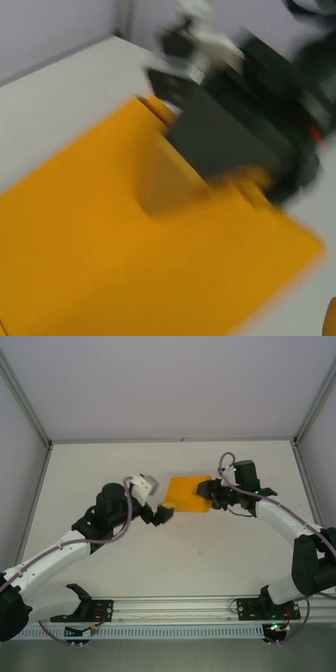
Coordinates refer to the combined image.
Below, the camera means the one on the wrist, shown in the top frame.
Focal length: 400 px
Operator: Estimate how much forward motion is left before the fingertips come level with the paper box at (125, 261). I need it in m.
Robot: around 0.086 meters
